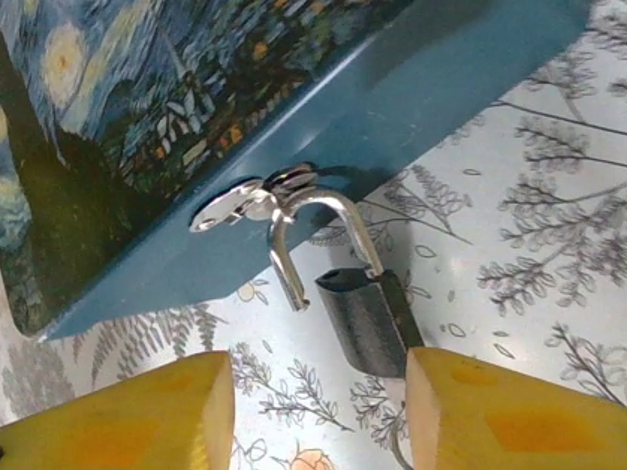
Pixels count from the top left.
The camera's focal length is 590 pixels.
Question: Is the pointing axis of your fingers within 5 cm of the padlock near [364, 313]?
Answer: yes

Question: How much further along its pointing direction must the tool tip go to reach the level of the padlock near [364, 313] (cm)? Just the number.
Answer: 6

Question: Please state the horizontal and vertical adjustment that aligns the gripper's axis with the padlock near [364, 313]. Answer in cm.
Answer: right by 1, then down by 4

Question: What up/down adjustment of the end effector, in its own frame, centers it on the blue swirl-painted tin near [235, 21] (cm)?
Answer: up by 5

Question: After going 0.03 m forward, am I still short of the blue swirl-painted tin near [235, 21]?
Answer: yes

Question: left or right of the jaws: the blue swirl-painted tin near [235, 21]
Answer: left

